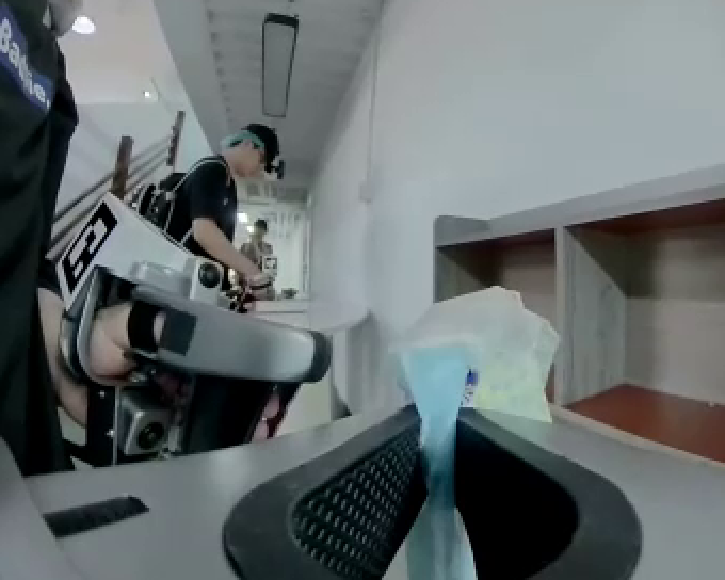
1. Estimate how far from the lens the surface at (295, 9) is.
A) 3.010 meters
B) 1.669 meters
B
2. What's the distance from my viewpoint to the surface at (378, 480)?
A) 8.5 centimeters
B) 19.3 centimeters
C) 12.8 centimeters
A
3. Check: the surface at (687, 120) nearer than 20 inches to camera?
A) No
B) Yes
B
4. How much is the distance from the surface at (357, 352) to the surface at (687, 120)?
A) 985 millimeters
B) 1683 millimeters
B
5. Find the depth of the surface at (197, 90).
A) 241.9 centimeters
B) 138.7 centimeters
A
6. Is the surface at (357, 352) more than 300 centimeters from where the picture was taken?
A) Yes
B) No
B
